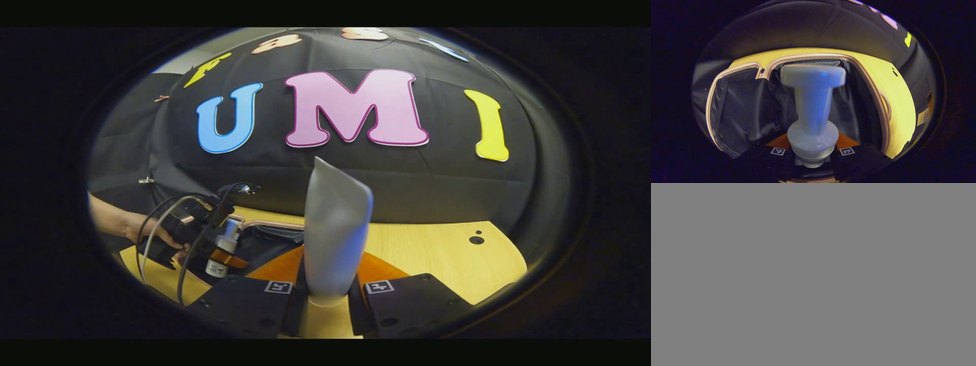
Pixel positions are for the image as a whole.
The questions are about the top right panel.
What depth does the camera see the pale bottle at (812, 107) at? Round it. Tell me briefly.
The pale bottle at (812, 107) has a depth from the camera of 6 cm.
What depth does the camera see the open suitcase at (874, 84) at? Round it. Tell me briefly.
The open suitcase at (874, 84) has a depth from the camera of 14 cm.
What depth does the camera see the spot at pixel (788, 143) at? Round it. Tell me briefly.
The spot at pixel (788, 143) has a depth from the camera of 8 cm.
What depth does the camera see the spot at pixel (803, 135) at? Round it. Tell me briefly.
The spot at pixel (803, 135) has a depth from the camera of 7 cm.
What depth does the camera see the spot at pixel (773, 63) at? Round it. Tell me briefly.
The spot at pixel (773, 63) has a depth from the camera of 16 cm.
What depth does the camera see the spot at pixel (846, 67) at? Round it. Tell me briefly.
The spot at pixel (846, 67) has a depth from the camera of 20 cm.
